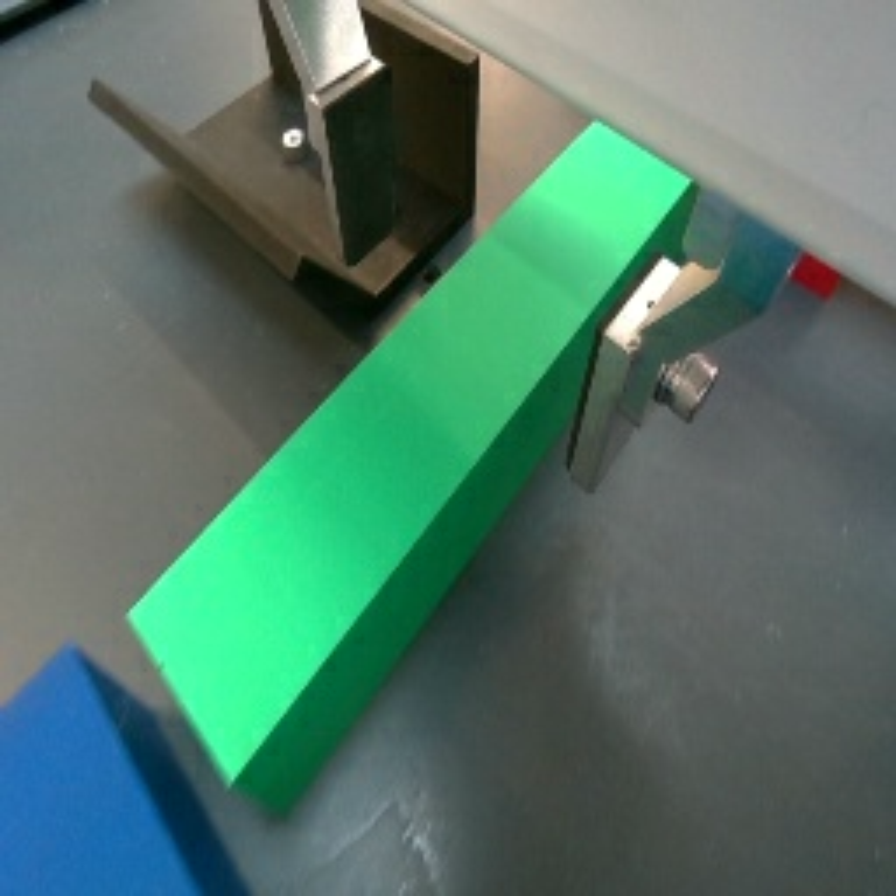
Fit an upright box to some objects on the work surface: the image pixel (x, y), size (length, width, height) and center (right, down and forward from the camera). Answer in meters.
1. green rectangular block: [278, 624], [0.173, 0.040, 0.037], [0.006, -0.007, 0.154] m

